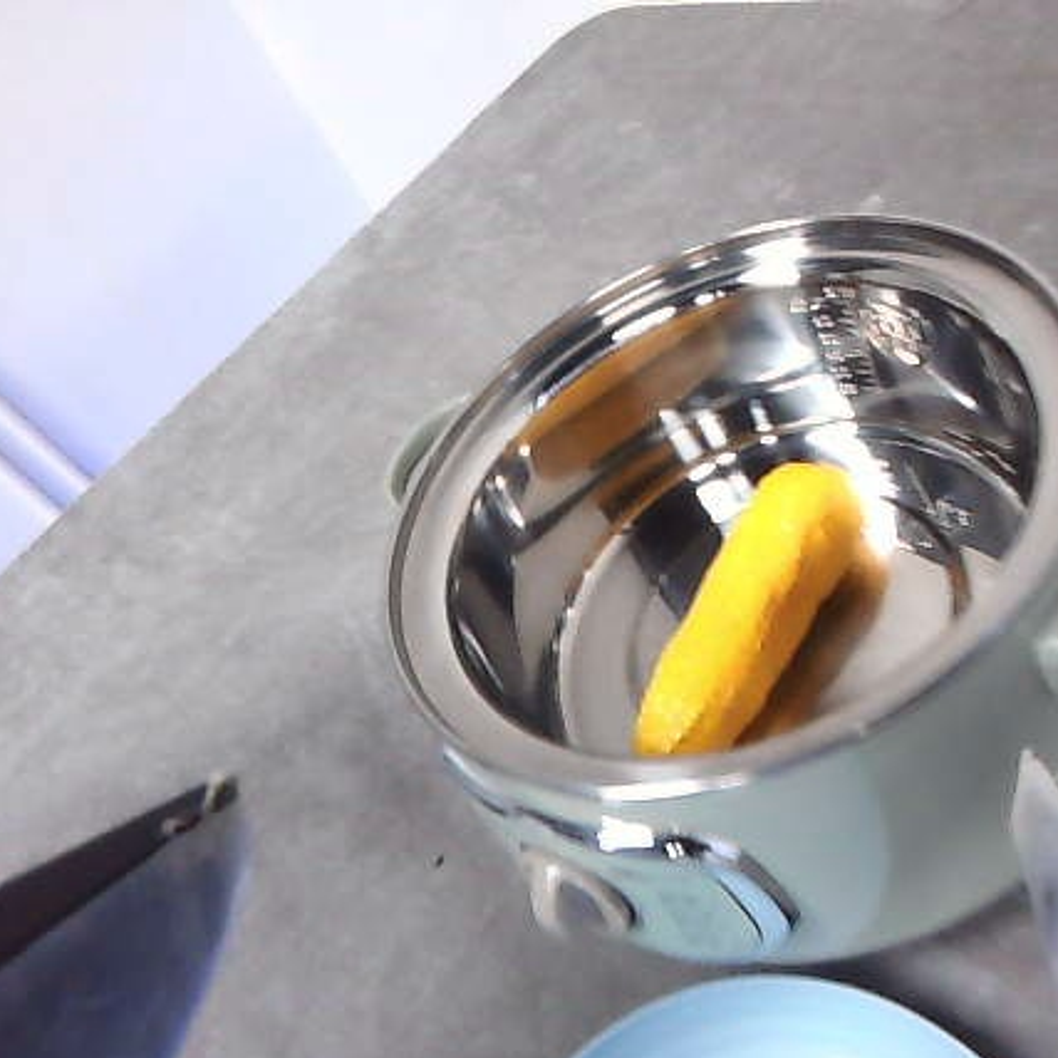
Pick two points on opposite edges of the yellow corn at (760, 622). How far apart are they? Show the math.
Physical span ≈ 4.0 cm
Endpoints: (700, 586), (797, 645)
Apparent span = √((797 - 700)² + (645 - 586)²) = 114 px
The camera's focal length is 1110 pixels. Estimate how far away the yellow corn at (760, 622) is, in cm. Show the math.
Distance = focal length × physical span / apparent span = 1110 × 4.0 / 114 = 38.9 cm
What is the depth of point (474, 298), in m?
0.753
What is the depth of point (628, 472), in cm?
46.5
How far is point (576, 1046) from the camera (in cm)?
40.3
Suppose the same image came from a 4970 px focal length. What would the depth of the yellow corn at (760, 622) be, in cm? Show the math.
Distance = focal length × physical span / apparent span = 4970 × 4.0 / 114 = 174.4 cm
